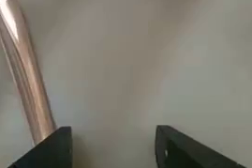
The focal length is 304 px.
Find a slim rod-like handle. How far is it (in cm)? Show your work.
Position in the image: (23, 64)
Endpoints: (10, 71), (37, 63)
Apparent size = √((37 - 10)² + (71 - 63)²) = 28 px
True size ≈ 1.2 cm
Depth = focal length · true size / apparent size = 304 · 1.2 / 28 = 13.0 cm
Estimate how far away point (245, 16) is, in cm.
12.7
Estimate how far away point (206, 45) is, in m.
0.125
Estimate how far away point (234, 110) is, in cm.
11.7
